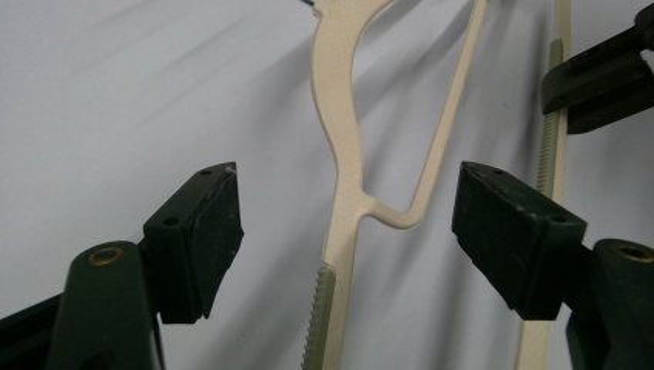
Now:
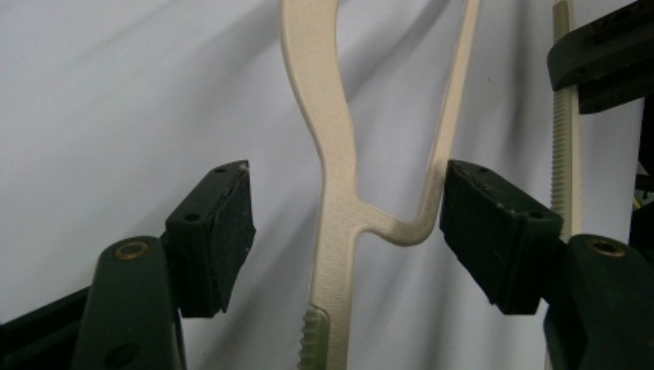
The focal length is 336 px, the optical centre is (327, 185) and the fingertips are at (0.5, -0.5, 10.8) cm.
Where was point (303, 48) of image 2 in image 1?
[326, 76]
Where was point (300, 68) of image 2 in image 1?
[322, 91]
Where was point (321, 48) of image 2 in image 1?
[340, 77]
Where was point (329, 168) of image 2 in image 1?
[341, 168]
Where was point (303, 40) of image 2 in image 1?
[326, 70]
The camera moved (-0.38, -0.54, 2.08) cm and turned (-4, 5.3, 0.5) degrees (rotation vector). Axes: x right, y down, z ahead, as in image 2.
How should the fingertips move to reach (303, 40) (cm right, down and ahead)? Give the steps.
Same point in image 1: (326, 70)
Lens distortion: small, but the shift is too small to rely on once the turn is undone
Depth ≈ 8.9 cm
Right of the camera = (x - centre x) × depth / focal length = (303 - 327) × 8.9 / 336 = -0.6 cm
Down from the camera = (y - centre y) × depth / focal length = (40 - 185) × 8.9 / 336 = -3.8 cm
Offset = (right, down, depth) - fingertips = (-0.6, -3.8, 8.9) - (0.5, -0.5, 10.8) = (-1.1, -3.3, -1.9) cm
Is that point where the fingertips would close? no
